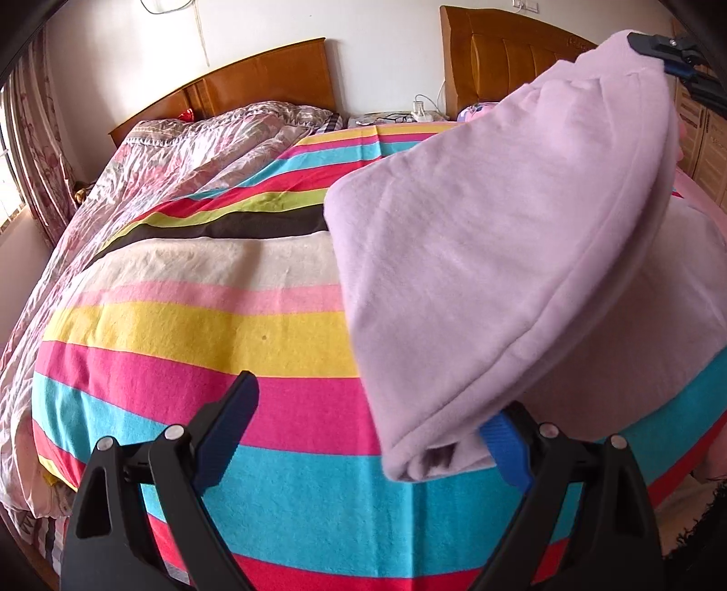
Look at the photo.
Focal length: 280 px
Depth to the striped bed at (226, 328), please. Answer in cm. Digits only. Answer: 17.5
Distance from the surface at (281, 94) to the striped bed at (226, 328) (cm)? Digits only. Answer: 148.3
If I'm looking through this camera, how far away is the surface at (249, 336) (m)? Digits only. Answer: 0.172
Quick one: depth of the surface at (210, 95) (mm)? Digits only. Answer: 1062
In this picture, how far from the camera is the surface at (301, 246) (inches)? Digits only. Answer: 8.8
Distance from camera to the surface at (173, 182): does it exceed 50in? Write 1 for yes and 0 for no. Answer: 0
